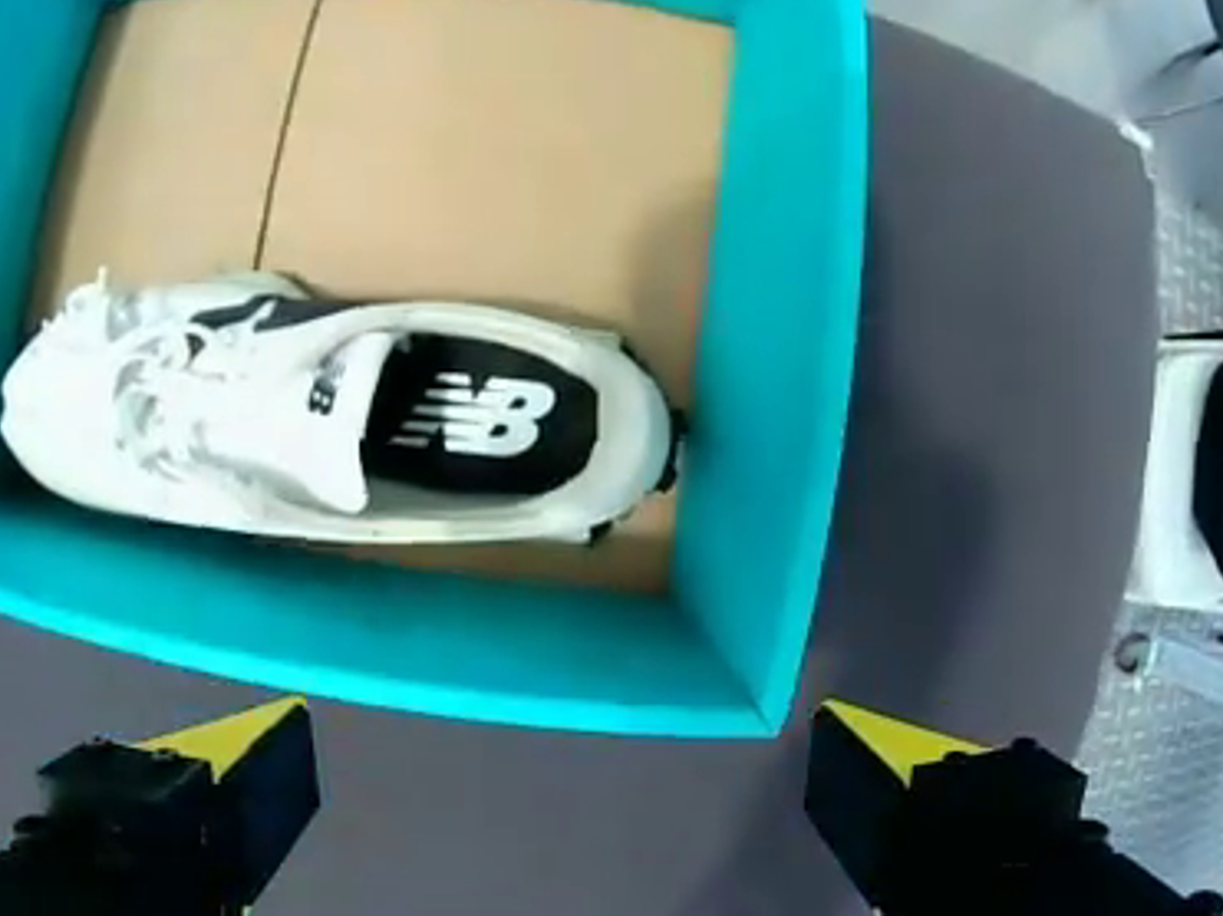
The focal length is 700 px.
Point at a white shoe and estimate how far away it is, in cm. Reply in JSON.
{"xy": [337, 420], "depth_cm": 19.1}
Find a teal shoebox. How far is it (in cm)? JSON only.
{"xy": [782, 245], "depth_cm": 21.3}
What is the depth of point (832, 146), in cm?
17.6
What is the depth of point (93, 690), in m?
0.31
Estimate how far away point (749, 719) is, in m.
0.18
